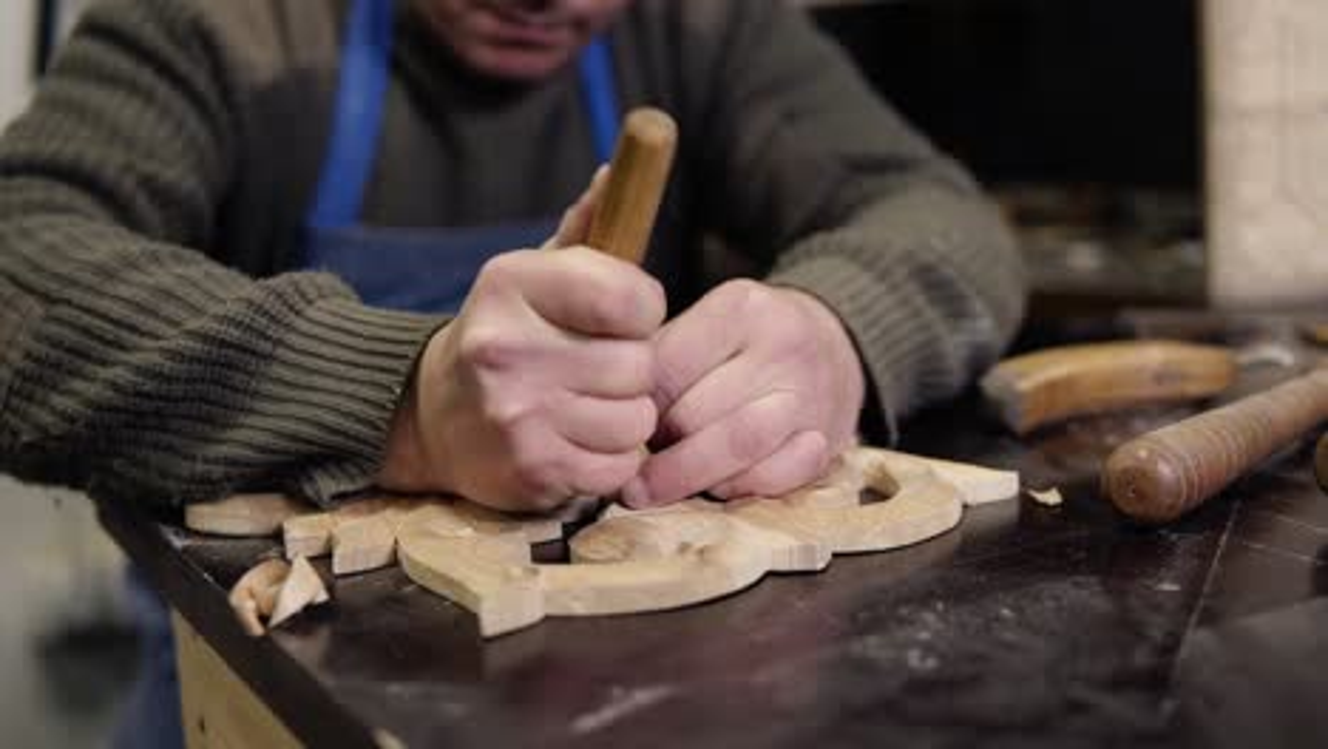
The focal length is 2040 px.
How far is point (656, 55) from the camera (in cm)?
120.1
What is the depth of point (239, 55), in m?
1.031
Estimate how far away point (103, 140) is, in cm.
95.4
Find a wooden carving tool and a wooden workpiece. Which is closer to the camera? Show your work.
Wooden carving tool: at (1105, 378), depth ~ 96.0 cm
Wooden workpiece: at (625, 540), depth ~ 72.8 cm
Compare the depths: 72.8 < 96.0
Closer: wooden workpiece
